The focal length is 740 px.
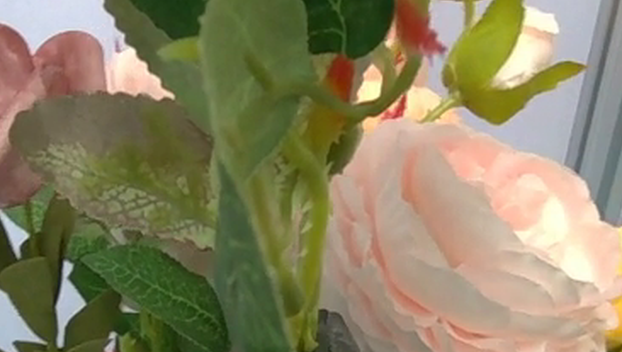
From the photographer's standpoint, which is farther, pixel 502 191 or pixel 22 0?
pixel 22 0

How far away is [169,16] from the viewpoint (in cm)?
8.6

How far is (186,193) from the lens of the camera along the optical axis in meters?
0.10

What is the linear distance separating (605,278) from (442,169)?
4.1 cm

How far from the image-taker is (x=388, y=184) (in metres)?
0.15

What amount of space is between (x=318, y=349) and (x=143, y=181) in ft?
0.14

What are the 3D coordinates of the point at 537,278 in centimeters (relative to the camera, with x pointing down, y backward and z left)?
(1.9, -13.9, -4.3)

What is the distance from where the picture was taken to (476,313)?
0.14 m

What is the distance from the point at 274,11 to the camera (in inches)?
3.24

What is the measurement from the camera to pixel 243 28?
0.08 metres

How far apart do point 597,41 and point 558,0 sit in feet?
0.11

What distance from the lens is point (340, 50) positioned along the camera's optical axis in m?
0.09

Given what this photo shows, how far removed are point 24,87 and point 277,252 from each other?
95 millimetres

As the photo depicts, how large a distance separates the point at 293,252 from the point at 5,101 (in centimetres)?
9.1

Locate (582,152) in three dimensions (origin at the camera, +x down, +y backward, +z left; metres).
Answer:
(-0.015, -0.476, -0.174)

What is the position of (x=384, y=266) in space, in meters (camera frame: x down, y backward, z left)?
(0.018, -0.146, -0.015)

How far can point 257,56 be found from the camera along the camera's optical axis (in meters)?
0.08

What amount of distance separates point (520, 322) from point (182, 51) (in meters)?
0.09

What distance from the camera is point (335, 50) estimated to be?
9.1 centimetres
